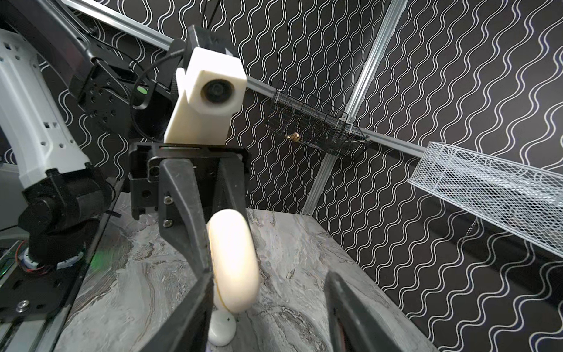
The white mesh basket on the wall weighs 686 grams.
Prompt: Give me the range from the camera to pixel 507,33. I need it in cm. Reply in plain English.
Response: I'd estimate 54.5 centimetres.

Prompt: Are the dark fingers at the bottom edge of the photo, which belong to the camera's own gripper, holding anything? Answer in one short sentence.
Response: No, nothing can be seen held between those fingers.

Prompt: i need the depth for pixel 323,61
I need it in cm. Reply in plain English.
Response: 72.5 centimetres.

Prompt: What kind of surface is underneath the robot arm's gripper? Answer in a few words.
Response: A grey marble-patterned surface

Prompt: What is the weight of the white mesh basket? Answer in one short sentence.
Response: The white mesh basket weighs 686 grams.

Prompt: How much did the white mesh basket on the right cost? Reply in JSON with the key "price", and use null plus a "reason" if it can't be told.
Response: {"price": null, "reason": "The photo doesn't show what the basket cost."}

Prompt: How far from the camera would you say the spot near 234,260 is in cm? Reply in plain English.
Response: That's 11.3 centimetres.

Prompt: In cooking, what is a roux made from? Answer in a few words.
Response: Flour and fat

